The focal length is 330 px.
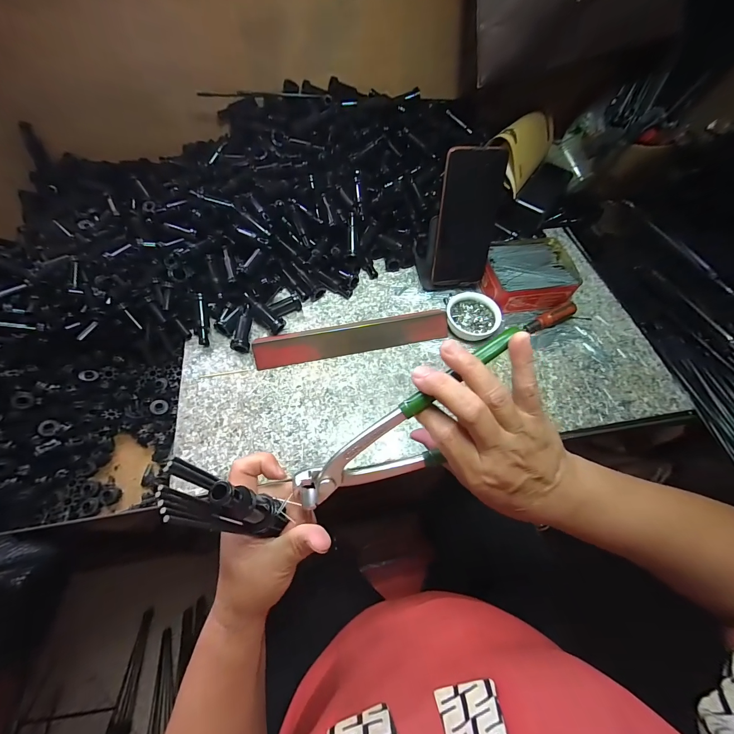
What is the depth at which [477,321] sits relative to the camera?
0.46 metres

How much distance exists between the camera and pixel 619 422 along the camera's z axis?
0.41 metres

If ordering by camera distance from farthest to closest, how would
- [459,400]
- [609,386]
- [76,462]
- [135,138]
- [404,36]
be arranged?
[135,138], [404,36], [609,386], [76,462], [459,400]

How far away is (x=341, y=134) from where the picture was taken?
0.51m

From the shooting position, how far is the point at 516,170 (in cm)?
53.5

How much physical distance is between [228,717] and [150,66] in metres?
0.81

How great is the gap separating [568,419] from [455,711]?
317mm

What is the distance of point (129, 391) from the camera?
419mm

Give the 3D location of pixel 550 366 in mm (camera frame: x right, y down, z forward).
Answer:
(251, -1, 446)

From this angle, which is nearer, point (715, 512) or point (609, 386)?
point (715, 512)

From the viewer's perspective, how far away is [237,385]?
41.5 cm

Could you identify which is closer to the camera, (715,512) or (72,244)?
(715,512)

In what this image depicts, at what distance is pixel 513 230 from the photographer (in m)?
0.53

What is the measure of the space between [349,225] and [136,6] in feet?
1.35

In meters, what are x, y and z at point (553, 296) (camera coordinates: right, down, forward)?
(0.268, -0.101, 0.470)

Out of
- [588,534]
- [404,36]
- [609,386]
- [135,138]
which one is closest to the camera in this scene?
[588,534]

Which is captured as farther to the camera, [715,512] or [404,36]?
[404,36]

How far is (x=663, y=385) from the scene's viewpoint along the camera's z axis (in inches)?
17.22

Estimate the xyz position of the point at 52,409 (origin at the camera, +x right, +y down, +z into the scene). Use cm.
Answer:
(-36.4, 4.9, 37.8)

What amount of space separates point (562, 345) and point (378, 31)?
55.3 centimetres

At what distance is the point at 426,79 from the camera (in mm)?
563

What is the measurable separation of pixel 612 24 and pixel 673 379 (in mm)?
509

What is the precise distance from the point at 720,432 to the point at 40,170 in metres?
1.10
